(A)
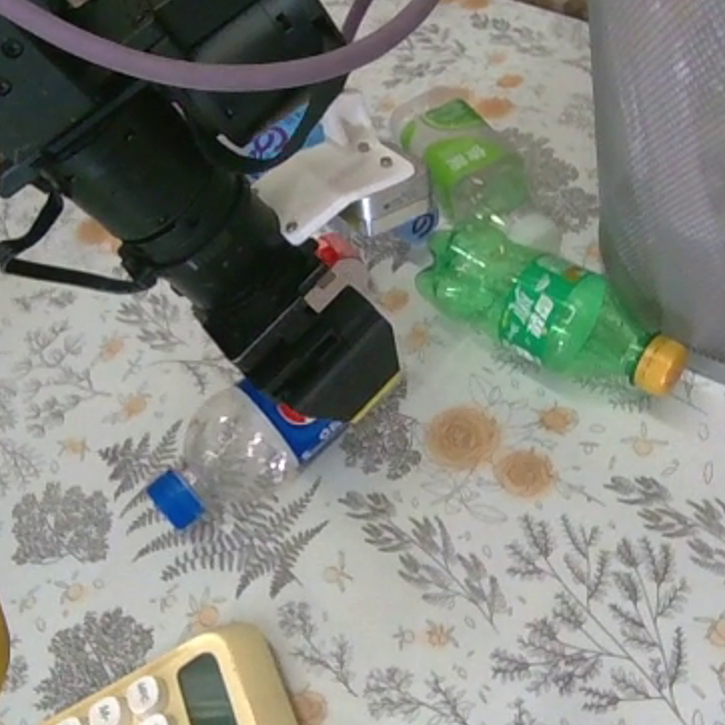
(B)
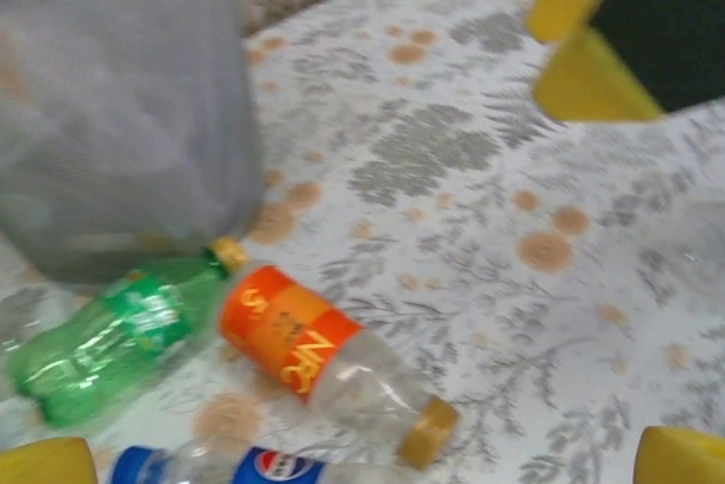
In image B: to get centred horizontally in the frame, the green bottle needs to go right.
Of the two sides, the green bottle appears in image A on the right.
